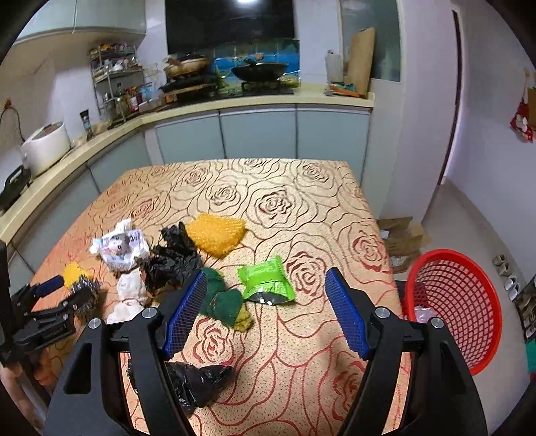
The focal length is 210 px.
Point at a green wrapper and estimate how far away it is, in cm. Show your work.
Position in the image: (266, 280)
Endpoints: (259, 263), (272, 305)
Size in pixels = √((272 - 259)² + (305 - 263)²) = 44 px
Real size ≈ 4.7 cm
Distance = focal length × real size / size in pixels = 210 × 4.7 / 44 = 22.4 cm
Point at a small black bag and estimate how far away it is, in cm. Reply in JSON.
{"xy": [194, 385], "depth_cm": 11.5}
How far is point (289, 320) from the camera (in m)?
0.189
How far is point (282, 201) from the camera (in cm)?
34.5
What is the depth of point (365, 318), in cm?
7.2
